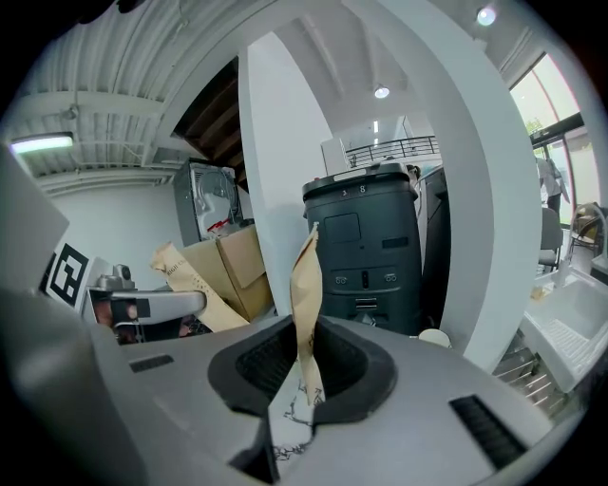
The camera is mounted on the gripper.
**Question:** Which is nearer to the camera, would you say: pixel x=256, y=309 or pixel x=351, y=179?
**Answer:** Pixel x=351, y=179.

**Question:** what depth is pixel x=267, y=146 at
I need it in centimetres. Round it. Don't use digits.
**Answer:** Seventy-one centimetres.

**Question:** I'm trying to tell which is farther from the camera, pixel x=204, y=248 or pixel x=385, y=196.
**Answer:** Pixel x=204, y=248.

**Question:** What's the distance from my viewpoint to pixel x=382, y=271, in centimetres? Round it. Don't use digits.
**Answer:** Fifty-nine centimetres.

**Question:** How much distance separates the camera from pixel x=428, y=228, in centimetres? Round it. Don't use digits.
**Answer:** Seventy-five centimetres.

